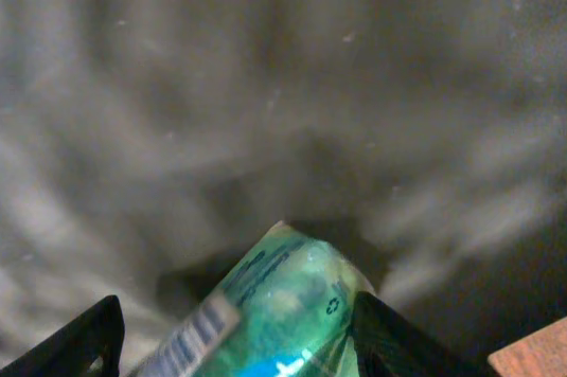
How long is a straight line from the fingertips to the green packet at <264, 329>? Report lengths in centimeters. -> 1.5
